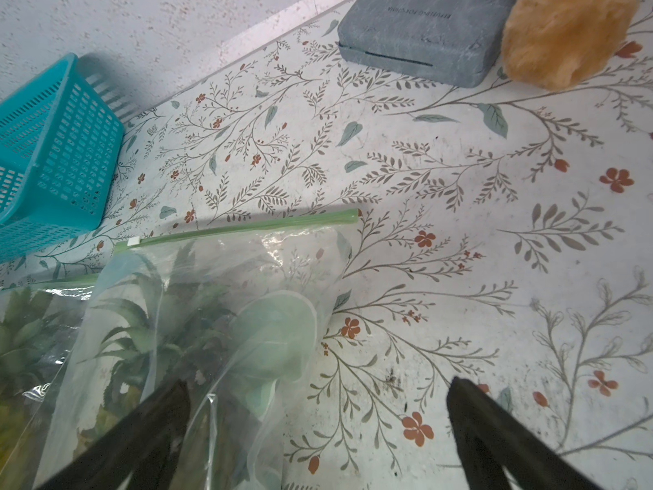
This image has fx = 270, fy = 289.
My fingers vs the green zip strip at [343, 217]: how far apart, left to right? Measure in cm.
Right by 1.8 centimeters.
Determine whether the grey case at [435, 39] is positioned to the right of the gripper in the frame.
Yes.
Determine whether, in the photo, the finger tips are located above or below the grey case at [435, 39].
Below.
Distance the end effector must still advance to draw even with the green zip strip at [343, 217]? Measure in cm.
15.9 centimeters.
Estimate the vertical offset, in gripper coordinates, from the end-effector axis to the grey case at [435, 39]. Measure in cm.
Up by 12.8 centimeters.
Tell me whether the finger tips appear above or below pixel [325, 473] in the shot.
Above.
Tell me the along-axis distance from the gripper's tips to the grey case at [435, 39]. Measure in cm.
23.0 centimeters.
